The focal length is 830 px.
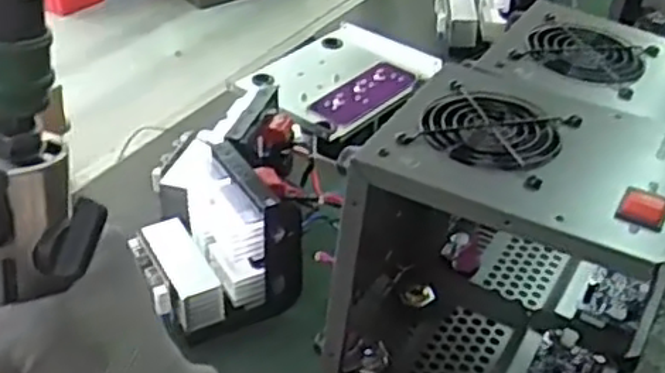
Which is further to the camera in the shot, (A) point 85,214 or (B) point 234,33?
(B) point 234,33

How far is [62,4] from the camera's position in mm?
1208

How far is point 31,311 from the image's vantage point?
277mm

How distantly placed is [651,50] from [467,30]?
450 millimetres

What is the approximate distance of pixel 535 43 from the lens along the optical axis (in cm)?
63.0

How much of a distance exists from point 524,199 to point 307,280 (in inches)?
10.72

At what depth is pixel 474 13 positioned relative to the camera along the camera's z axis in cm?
108.1

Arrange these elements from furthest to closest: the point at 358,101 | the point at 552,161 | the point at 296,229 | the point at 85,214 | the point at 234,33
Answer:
1. the point at 234,33
2. the point at 358,101
3. the point at 296,229
4. the point at 552,161
5. the point at 85,214

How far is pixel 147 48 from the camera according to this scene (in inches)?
45.07

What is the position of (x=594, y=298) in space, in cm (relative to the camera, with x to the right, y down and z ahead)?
(20.7, 8.9, 68.0)

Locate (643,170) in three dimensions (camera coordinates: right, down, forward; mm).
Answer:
(179, -10, 495)

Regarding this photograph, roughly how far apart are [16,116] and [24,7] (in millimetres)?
37

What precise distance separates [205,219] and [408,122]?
232 mm

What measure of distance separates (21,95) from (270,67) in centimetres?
67.3

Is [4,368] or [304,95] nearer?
[4,368]

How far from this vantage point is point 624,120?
53.5 cm

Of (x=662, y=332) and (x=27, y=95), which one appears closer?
(x=27, y=95)

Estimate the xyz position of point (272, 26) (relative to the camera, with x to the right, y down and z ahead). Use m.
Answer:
(-0.088, -0.234, 1.198)

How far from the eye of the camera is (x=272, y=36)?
116.9 centimetres

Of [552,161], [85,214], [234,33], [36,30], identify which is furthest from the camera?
[234,33]

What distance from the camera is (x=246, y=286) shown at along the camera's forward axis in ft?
2.21

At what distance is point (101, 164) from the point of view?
0.87 metres

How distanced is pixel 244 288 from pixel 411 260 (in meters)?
0.15
